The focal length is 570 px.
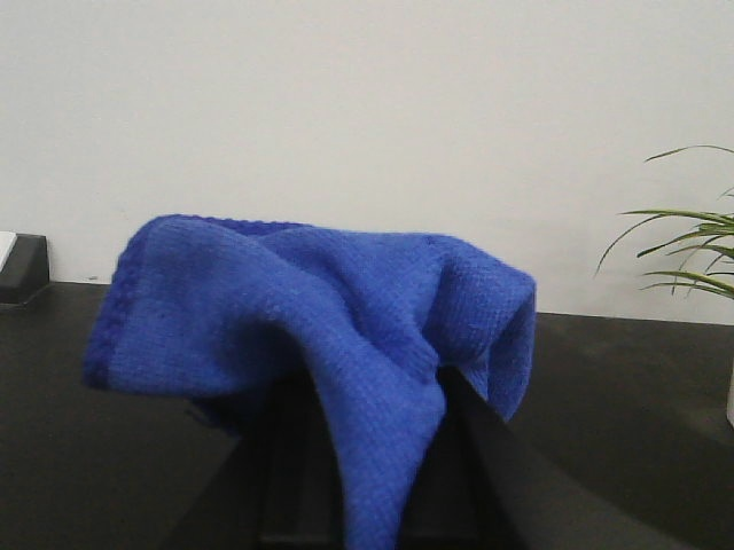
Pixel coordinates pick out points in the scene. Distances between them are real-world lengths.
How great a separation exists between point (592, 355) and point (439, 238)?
2.495 feet

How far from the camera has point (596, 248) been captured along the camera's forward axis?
920 millimetres

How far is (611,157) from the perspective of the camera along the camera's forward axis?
0.86m

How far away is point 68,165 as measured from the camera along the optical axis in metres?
0.78

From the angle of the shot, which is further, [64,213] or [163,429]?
[64,213]

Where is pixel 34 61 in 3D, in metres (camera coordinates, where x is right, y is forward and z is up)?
(-0.424, 0.730, 0.250)

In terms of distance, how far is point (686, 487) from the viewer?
53.2 centimetres

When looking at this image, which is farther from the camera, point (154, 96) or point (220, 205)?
point (220, 205)

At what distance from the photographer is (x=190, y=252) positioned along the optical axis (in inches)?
4.41

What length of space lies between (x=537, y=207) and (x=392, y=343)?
2.728ft

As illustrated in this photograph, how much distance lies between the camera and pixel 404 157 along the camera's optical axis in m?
0.83

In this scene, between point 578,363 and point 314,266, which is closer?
point 314,266

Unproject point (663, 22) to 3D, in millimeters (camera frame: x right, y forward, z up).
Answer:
(413, 802, 329)

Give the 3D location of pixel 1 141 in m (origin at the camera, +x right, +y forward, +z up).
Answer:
(-0.485, 0.760, 0.154)

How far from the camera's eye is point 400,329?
98 mm

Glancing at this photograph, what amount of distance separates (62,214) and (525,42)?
0.69 metres

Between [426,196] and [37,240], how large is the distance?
55.4 cm

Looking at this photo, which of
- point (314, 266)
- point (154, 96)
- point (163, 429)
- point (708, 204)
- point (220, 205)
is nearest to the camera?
point (314, 266)

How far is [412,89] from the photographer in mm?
795

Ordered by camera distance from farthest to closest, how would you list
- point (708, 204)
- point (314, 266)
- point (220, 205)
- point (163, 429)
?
point (708, 204), point (220, 205), point (163, 429), point (314, 266)

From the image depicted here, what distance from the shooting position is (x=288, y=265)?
10.4 centimetres

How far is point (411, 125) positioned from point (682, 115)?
409mm

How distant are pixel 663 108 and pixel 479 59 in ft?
0.95
